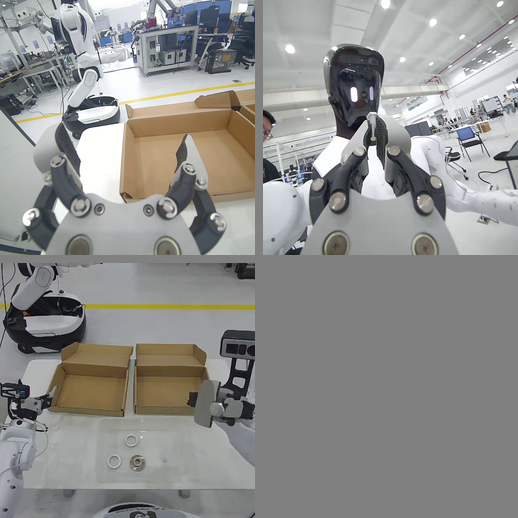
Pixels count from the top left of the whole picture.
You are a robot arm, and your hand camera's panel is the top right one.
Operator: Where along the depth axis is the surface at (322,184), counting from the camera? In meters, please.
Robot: Approximately 0.067 meters.
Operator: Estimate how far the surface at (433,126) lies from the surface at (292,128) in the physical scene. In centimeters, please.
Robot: Approximately 721.5 centimeters.
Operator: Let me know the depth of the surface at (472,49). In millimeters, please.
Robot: Approximately 5745 millimeters.
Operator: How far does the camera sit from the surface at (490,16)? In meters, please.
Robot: Approximately 4.098 meters.
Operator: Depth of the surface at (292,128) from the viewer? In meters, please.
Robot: Approximately 5.381 meters.
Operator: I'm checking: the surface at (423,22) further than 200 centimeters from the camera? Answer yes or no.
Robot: Yes.
